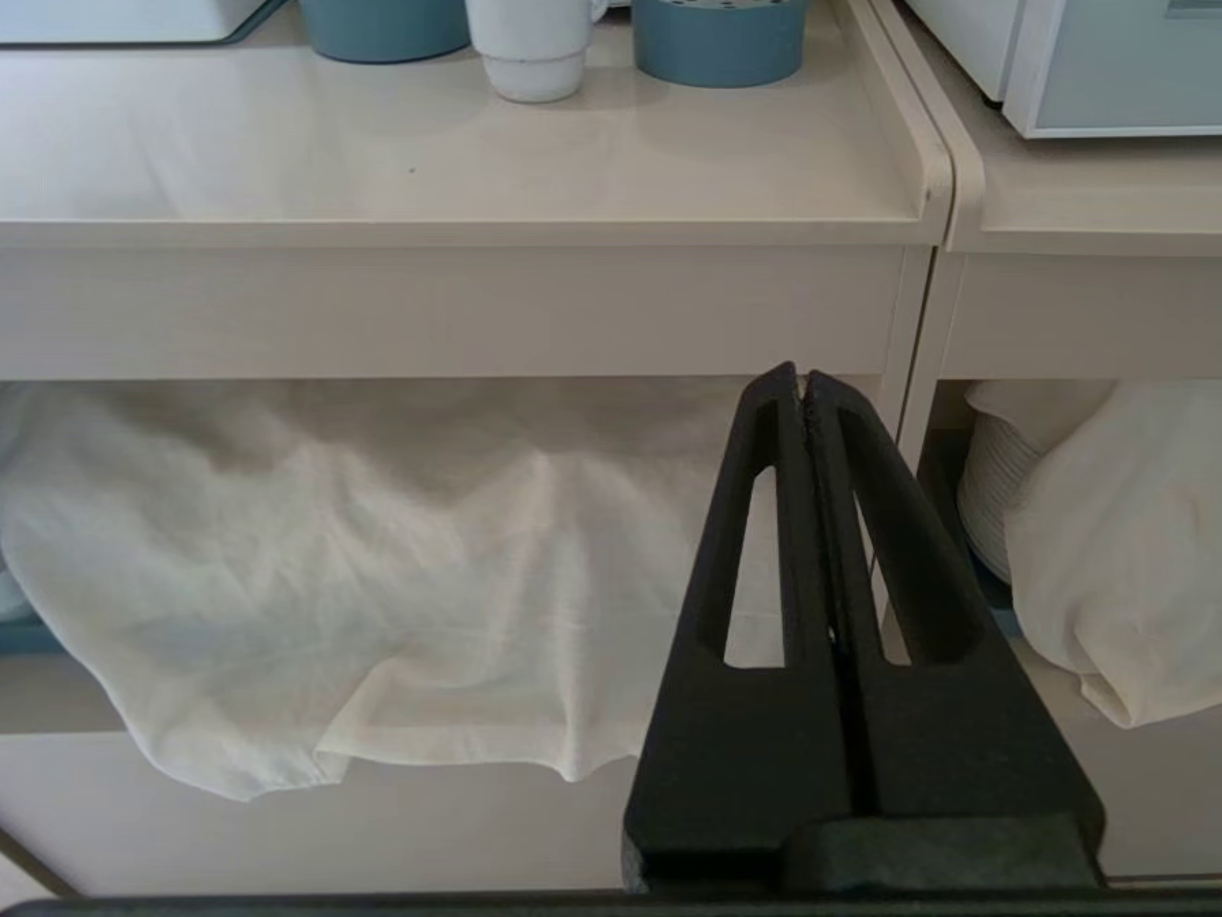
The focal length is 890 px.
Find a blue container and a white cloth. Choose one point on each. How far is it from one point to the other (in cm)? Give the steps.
Blue container: at (720, 7), depth ≈ 54.6 cm
White cloth: at (345, 566), depth ≈ 74.1 cm
Difference in the image plane ≈ 48.7 cm
Depth difference = 74.1 - 54.6 = 19.5 cm
Total distance = sqrt(difference in the image plane^2 + depth difference^2) = sqrt(48.7^2 + 19.5^2) = 52.5 cm
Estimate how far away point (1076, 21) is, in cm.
46.0
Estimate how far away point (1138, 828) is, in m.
0.95
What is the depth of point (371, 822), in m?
0.87
